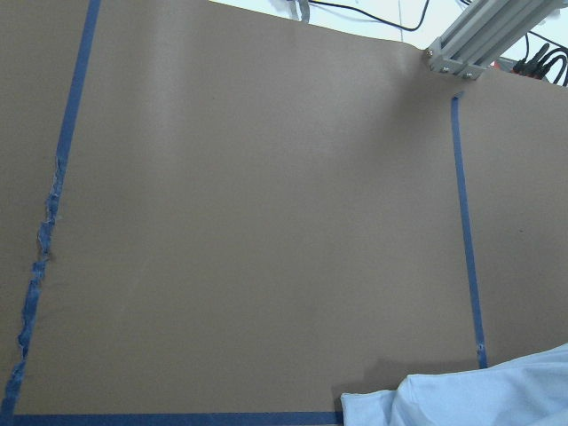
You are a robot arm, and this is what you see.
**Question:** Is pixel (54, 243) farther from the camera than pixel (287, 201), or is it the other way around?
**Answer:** pixel (287, 201)

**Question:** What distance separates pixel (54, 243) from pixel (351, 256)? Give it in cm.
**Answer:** 25.4

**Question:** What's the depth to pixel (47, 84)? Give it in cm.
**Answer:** 36.0

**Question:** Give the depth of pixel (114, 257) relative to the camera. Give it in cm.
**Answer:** 33.4

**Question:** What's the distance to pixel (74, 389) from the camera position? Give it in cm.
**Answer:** 30.0

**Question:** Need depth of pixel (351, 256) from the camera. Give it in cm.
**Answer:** 39.2

